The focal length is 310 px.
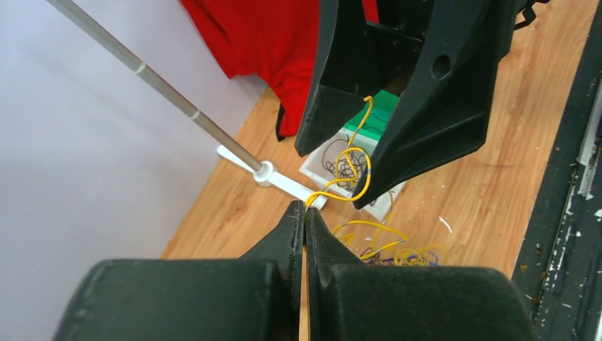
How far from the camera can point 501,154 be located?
538 millimetres

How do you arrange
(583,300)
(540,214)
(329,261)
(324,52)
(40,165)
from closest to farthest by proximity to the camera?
(329,261) < (324,52) < (583,300) < (540,214) < (40,165)

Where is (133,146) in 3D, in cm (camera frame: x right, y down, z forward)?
(-37.6, -5.8, 66.0)

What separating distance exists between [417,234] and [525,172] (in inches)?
8.11

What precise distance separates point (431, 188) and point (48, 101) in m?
0.698

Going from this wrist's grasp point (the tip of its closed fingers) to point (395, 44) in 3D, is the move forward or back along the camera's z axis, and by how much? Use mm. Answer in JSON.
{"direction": "forward", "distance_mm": 28}

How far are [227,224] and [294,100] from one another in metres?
0.347

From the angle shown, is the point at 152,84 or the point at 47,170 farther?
the point at 47,170

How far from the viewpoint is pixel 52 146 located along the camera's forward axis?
54.9 centimetres

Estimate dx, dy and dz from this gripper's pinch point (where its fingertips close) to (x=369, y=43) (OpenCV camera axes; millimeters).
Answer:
(39, -98, 38)

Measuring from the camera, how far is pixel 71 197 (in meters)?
0.591

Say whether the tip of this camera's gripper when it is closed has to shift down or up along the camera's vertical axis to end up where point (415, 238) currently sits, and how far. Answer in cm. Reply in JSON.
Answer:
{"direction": "down", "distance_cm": 9.5}

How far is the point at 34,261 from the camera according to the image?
56.9cm

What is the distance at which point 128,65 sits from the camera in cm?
43.3

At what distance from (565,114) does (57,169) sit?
3.013ft

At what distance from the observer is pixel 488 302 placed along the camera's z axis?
0.032 metres

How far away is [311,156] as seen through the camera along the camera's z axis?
61.5cm

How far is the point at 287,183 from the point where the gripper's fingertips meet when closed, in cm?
53.6

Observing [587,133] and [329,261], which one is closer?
[329,261]

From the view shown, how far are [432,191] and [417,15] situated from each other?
0.456 meters

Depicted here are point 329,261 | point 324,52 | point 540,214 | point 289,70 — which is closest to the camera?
point 329,261

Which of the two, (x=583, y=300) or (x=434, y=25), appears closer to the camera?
(x=434, y=25)

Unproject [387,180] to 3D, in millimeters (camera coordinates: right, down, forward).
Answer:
(43, 4, 162)

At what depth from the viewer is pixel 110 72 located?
59.0cm

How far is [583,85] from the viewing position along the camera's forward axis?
0.536 metres

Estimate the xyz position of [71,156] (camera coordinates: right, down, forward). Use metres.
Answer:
(-0.446, -0.032, 0.574)

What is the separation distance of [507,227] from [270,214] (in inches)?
17.74
